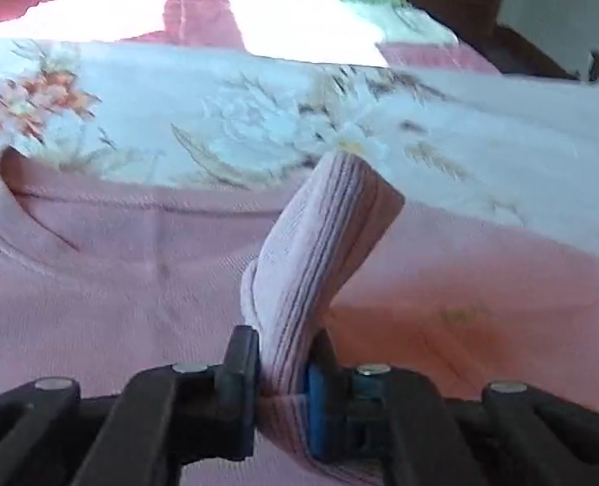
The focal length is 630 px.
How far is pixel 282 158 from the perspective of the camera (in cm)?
35.1

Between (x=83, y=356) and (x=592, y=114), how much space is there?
0.461m

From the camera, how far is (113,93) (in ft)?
1.214

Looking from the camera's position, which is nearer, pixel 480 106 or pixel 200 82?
pixel 200 82

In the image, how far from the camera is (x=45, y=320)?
8.80 inches

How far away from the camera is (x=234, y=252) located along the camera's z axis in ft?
0.906

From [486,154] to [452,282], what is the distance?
14.8cm

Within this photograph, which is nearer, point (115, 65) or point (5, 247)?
point (5, 247)

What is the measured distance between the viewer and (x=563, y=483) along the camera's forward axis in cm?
6.8

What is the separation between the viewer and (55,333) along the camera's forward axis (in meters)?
0.219

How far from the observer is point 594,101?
519 millimetres

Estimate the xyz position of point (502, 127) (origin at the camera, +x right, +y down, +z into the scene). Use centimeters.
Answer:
(14.9, -8.3, 43.7)

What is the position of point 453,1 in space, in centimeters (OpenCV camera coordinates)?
(84.6, -130.4, 316.4)

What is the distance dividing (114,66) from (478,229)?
256mm

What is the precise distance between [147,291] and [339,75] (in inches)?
10.33

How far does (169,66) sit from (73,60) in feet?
0.219

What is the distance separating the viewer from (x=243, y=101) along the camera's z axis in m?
0.394

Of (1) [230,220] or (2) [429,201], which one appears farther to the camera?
(2) [429,201]

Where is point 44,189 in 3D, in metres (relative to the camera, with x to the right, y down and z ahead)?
(-0.121, -0.024, 0.281)

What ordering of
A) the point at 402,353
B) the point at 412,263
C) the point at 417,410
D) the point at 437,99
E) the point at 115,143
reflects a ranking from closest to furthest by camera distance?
1. the point at 417,410
2. the point at 402,353
3. the point at 412,263
4. the point at 115,143
5. the point at 437,99

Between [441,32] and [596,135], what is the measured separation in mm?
1011

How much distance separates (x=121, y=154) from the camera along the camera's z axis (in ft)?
1.057

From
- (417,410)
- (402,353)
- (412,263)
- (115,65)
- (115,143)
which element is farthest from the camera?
(115,65)
